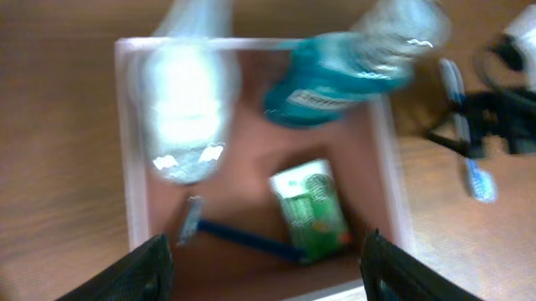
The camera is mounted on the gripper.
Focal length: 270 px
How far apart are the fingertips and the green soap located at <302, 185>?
17.5 cm.
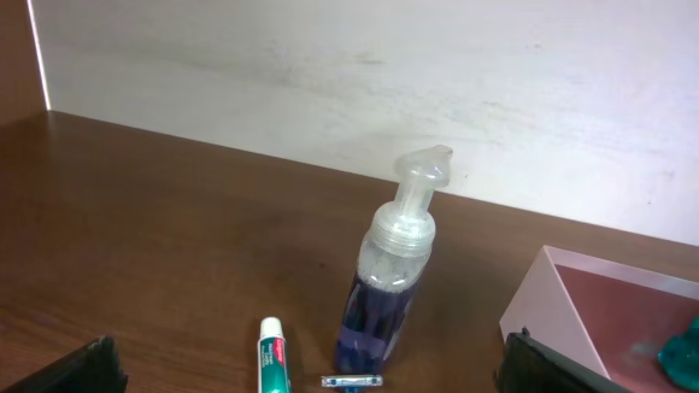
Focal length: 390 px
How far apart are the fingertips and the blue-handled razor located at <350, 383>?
21.2 cm.
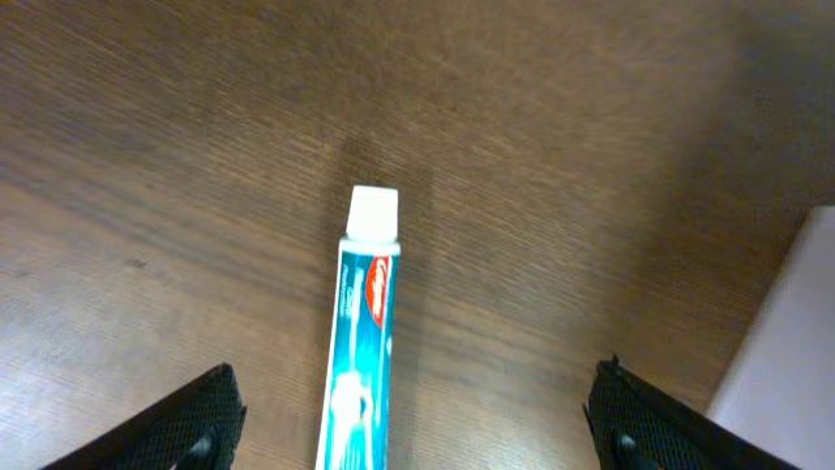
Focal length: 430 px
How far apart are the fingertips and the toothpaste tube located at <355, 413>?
6.5 cm.
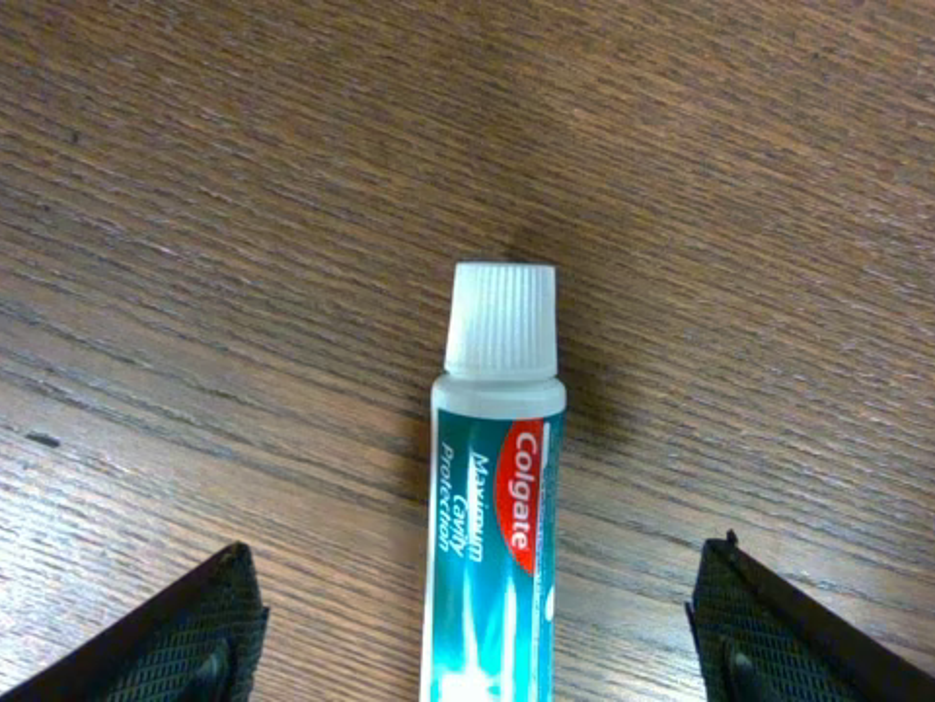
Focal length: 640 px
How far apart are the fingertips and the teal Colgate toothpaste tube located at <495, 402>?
2.6 cm.
